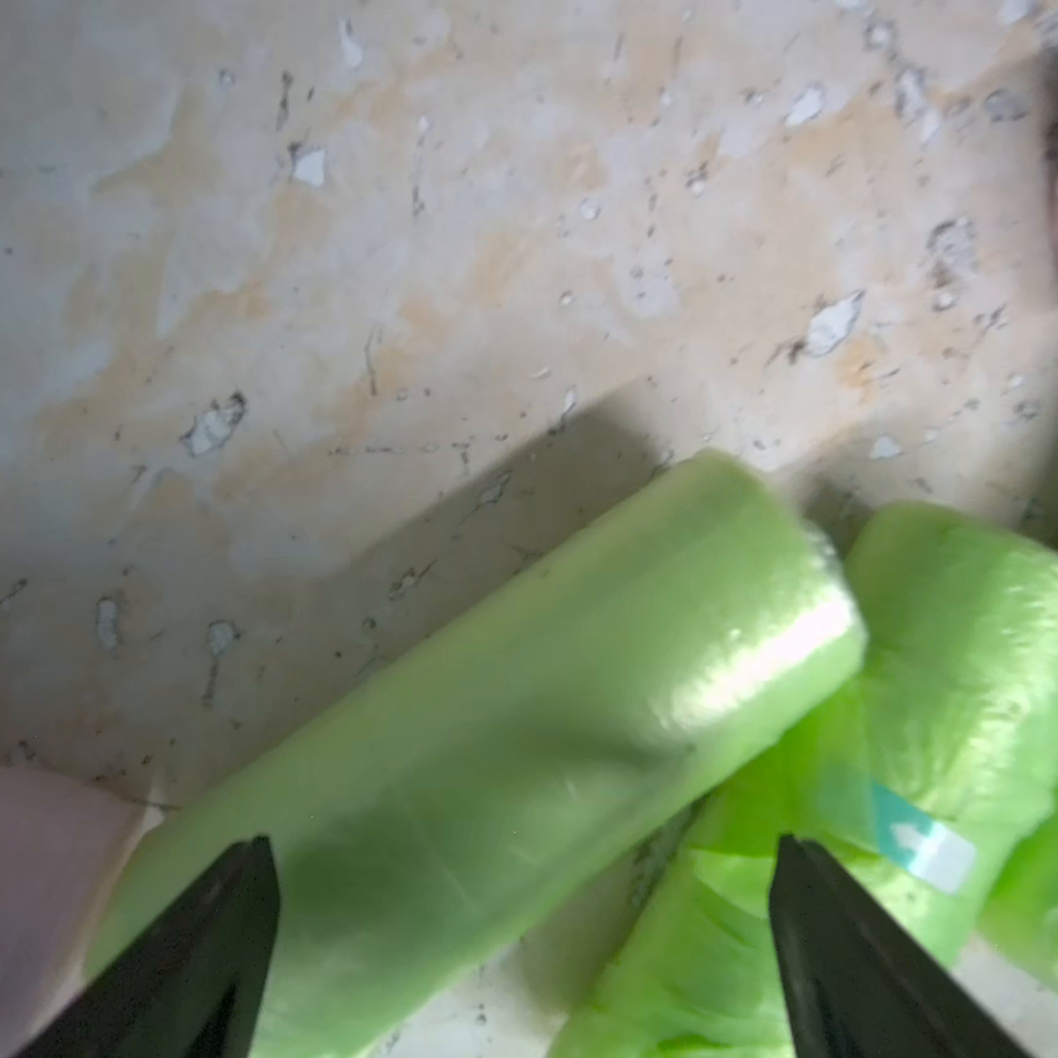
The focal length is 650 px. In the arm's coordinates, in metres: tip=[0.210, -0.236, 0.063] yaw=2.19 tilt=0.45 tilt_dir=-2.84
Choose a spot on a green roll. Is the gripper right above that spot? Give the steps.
Green roll: pixel (492, 707)
Going straight down, the gripper lands at: (528, 845)
Gap right in the picture ≈ -0.005 m
Gap up in the picture ≈ 0.020 m
Picture right, in the arm's axes = (cos(yaw), sin(yaw)) = (cos(2.19), sin(2.19)) = (-0.580, 0.814)
Picture up, in the arm's axes = (-sin(yaw), cos(yaw)) = (-0.814, -0.580)
Move = gap right × picture right + gap up × picture up = -0.005 × (-0.580, 0.814) + 0.020 × (-0.814, -0.580) = (-0.013, -0.016) m
Target = tip + move = (0.210, -0.236) + (-0.013, -0.016) = (0.197, -0.252) m
Distance to move = √((-0.013)² + (-0.016)²) = 0.021 m
Lined up (within 0.02 m)? 0.021 ≥ 0.02, so no
